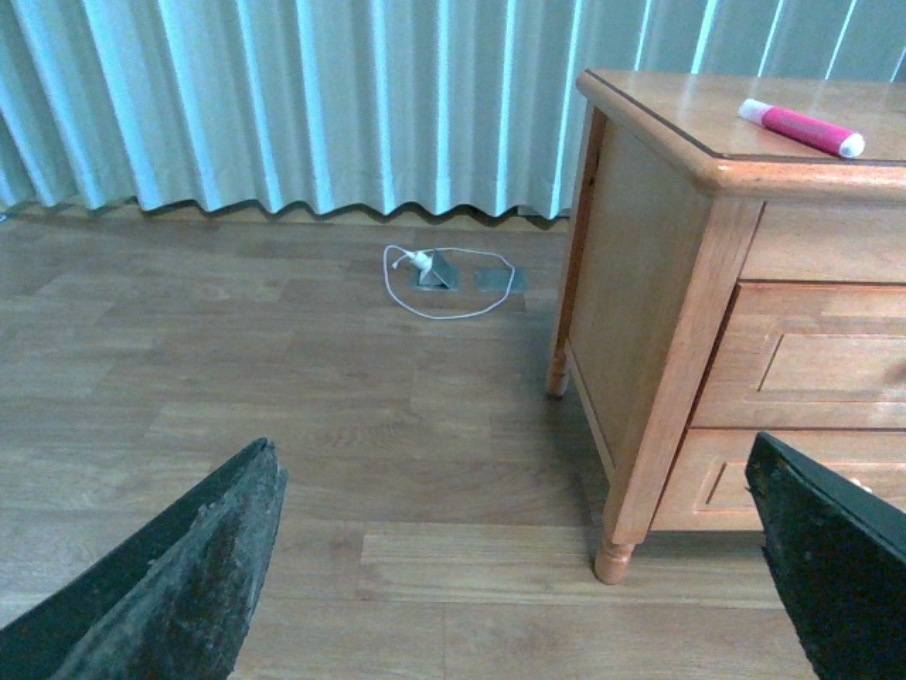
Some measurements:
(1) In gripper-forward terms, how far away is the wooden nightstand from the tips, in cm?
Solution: Around 32.3 centimeters.
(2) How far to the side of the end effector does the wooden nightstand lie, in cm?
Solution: 21.0 centimeters right.
